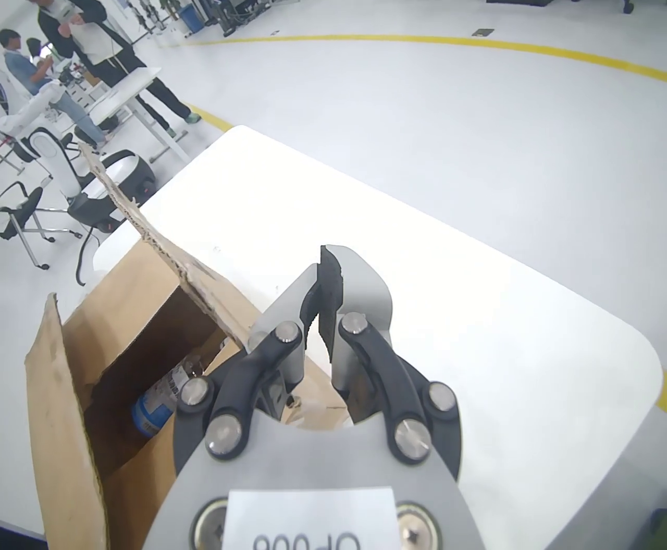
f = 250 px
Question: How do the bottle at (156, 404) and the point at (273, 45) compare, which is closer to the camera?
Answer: the bottle at (156, 404)

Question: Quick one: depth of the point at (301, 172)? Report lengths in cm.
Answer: 51.8 centimeters

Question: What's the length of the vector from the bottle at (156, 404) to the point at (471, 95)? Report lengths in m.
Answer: 1.823 meters

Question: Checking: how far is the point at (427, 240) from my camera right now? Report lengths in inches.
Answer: 13.3 inches

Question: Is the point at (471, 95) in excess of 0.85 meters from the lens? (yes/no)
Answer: yes

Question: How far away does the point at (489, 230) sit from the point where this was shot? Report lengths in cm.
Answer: 94.1 centimeters

